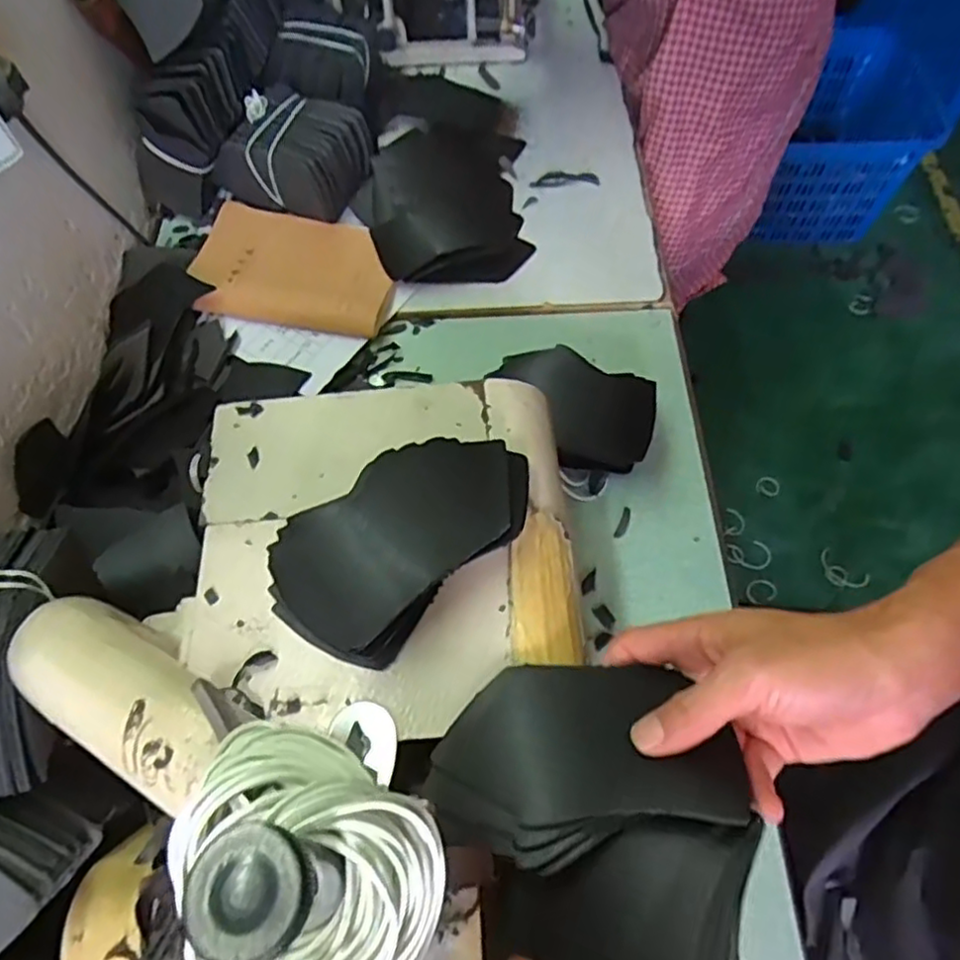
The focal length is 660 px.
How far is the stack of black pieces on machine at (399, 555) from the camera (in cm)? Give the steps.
Endpoints: (501, 441), (304, 640)
Real span ~ 15.9 cm
Apparent span = sqrt((501 - 304)**2 + (640 - 441)**2) = 280 px
Depth = focal length * real span / apparent span = 660 * 15.9 / 280 = 37.5 cm
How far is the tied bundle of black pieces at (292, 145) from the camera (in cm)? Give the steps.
Endpoints: (230, 135), (367, 178)
Real span ~ 15.1 cm
Apparent span = sqrt((367 - 230)**2 + (178 - 135)**2) = 144 px
Depth = focal length * real span / apparent span = 660 * 15.1 / 144 = 69.2 cm
